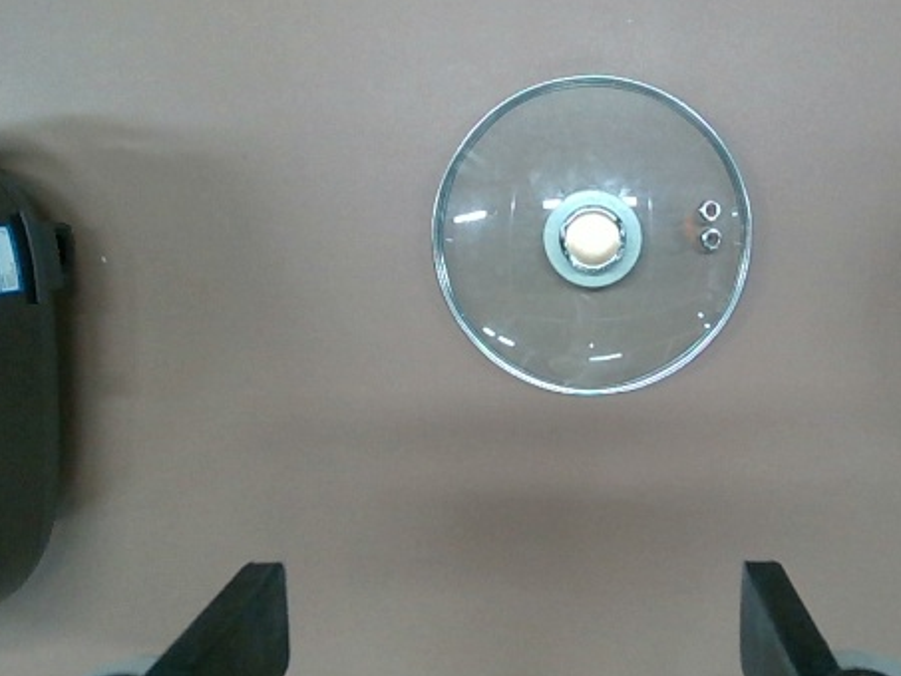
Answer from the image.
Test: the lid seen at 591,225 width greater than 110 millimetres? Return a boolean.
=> True
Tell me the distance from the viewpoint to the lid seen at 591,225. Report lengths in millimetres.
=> About 538 millimetres.
